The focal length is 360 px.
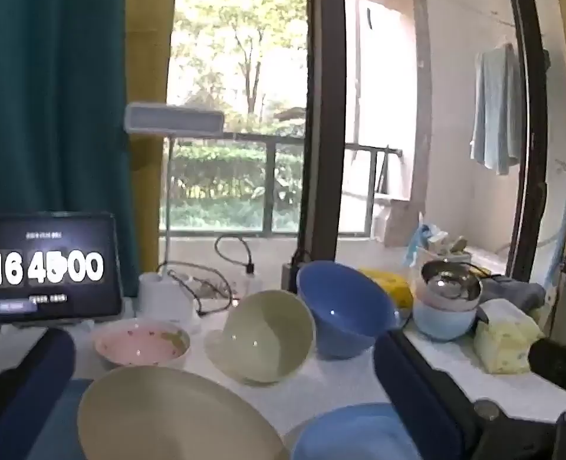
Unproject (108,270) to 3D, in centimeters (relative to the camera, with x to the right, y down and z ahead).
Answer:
(-27.8, 6.6, 53.1)

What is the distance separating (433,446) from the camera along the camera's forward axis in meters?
0.073

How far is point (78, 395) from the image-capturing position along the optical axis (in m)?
0.317

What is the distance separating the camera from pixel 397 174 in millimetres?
2532

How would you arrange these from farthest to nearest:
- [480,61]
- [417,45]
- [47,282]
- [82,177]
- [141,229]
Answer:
1. [417,45]
2. [480,61]
3. [141,229]
4. [82,177]
5. [47,282]

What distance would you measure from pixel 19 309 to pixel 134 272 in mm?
213

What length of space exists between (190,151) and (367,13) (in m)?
1.579

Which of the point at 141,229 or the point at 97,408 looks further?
the point at 141,229

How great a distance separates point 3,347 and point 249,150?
6.170ft

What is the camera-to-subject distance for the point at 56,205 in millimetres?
540

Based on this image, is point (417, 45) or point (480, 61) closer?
point (480, 61)

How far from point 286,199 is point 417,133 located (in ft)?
3.423

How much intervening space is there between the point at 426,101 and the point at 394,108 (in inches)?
9.64

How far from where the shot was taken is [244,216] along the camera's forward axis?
7.258 ft

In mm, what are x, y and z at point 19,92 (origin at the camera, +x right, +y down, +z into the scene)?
(-425, -234, 447)

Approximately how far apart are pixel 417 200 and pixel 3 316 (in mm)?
2482

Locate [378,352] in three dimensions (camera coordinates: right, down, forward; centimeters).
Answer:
(3.2, 3.9, 10.9)

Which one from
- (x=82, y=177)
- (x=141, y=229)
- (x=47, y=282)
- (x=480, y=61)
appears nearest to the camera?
(x=47, y=282)

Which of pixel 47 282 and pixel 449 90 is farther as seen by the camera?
pixel 449 90

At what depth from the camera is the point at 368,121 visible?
2364 millimetres

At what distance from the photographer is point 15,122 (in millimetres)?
453

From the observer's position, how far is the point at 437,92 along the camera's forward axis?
7.525 ft

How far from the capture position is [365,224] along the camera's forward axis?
8.536 ft
